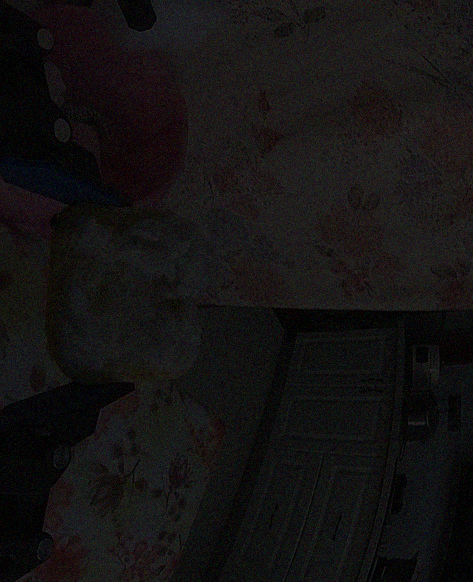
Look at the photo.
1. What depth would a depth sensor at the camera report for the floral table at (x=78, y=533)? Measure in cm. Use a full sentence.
The distance between the camera and the floral table at (x=78, y=533) comes out to 23.6 centimetres.
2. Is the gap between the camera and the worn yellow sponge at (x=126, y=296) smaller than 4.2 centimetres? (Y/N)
N
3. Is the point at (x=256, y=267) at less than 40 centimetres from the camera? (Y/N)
N
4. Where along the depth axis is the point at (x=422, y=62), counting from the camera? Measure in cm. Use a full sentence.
In this image, the depth of the point at (x=422, y=62) is roughly 27.9 centimetres.
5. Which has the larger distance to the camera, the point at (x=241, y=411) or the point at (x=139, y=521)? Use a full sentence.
Of the point at (x=241, y=411) and the point at (x=139, y=521), the more distant from the viewpoint is the point at (x=241, y=411).
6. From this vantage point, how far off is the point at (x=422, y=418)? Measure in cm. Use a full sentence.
The distance from the camera to the point at (x=422, y=418) is 143.8 centimetres.
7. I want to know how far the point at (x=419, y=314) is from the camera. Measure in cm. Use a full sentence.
Relative to the camera, the point at (x=419, y=314) sits at a depth of 191.6 centimetres.
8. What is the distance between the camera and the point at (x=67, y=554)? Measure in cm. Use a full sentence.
The point at (x=67, y=554) lies at roughly 21.8 centimetres from the camera.
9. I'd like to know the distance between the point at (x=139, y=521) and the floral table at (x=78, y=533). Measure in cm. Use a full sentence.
A straight line from the point at (x=139, y=521) to the floral table at (x=78, y=533) would be 8.7 centimetres long.
